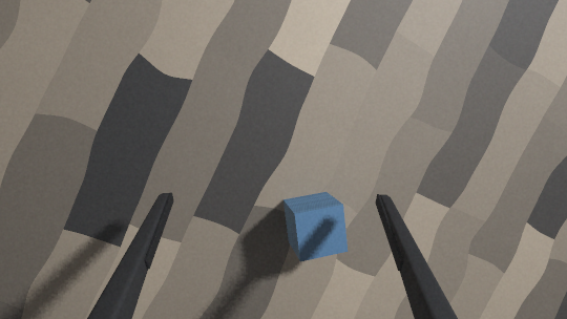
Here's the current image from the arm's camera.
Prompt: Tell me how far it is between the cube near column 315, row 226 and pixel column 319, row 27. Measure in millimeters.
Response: 84 millimetres

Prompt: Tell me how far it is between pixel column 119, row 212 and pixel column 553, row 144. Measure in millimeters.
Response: 217 millimetres

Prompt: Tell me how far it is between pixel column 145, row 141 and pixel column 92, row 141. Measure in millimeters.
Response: 20 millimetres

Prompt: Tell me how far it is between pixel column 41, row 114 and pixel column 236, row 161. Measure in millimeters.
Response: 77 millimetres

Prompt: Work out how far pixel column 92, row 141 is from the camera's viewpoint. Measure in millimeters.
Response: 141 millimetres

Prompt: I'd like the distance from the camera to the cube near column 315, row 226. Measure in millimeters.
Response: 145 millimetres

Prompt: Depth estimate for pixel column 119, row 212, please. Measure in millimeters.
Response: 147 millimetres

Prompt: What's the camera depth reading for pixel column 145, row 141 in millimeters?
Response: 145 millimetres

